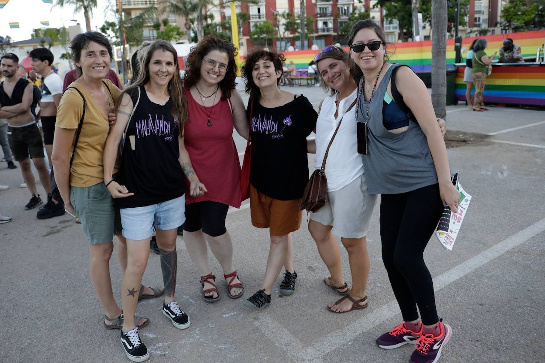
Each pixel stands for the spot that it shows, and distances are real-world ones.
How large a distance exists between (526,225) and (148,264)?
3.63 metres

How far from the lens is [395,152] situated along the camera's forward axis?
2.27 metres

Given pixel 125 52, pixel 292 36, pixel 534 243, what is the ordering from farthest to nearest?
1. pixel 292 36
2. pixel 125 52
3. pixel 534 243

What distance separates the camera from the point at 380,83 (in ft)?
7.45

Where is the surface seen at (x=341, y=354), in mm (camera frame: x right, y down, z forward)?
(407, 1020, 2479)

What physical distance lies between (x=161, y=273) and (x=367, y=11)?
60.7m

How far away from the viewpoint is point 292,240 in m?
4.16

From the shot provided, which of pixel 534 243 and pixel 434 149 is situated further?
pixel 534 243

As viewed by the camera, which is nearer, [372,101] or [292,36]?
[372,101]

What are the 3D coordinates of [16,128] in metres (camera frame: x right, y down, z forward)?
(-3.38, -0.70, 5.49)

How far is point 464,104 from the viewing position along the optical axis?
492 inches

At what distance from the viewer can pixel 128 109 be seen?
99.5 inches

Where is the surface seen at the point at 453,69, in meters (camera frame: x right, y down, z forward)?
(5.24, -3.26, 12.18)

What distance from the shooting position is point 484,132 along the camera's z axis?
8446 millimetres

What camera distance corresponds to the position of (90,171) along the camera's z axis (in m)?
2.52

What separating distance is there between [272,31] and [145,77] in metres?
55.6

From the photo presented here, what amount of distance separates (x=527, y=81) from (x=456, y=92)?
199cm

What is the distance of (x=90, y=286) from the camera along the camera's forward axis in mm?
3459

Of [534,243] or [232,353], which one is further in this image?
[534,243]

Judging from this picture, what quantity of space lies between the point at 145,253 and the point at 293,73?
23252 mm

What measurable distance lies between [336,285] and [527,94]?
34.0 ft

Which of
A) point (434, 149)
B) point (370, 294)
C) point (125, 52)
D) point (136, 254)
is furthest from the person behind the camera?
point (125, 52)

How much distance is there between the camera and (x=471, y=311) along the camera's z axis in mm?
2796
